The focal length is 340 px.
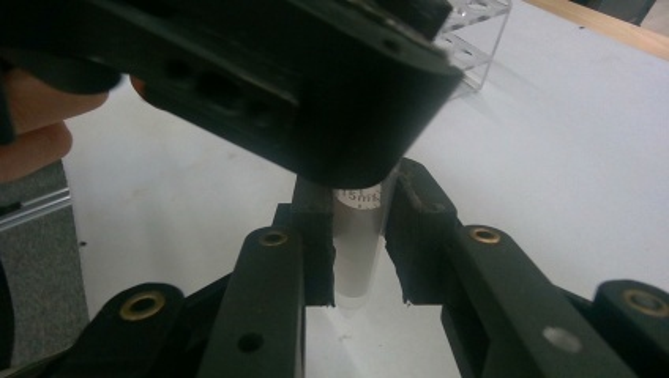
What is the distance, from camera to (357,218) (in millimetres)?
90

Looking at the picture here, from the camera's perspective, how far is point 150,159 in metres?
0.25

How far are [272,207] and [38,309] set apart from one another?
893 mm

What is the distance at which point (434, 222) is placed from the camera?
7.7 centimetres

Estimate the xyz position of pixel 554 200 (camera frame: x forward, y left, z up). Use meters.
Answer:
(0.217, -0.141, -0.008)

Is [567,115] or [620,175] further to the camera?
[567,115]

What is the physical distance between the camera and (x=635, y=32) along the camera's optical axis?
39.5 cm

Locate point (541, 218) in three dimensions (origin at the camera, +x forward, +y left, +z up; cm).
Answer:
(20.9, -12.8, -1.8)

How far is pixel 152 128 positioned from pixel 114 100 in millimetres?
60

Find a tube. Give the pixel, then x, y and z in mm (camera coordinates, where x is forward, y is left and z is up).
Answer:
[360,244], at (97, -7, -16)

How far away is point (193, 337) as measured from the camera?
6.3 centimetres

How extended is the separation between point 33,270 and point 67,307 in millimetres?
162

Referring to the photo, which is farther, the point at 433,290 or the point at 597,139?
the point at 597,139

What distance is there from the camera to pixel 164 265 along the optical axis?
193 mm

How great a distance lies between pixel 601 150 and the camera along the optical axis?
246mm

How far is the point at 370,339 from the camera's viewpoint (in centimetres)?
16.6

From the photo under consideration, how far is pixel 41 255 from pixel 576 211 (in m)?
1.13

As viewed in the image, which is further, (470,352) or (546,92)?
(546,92)
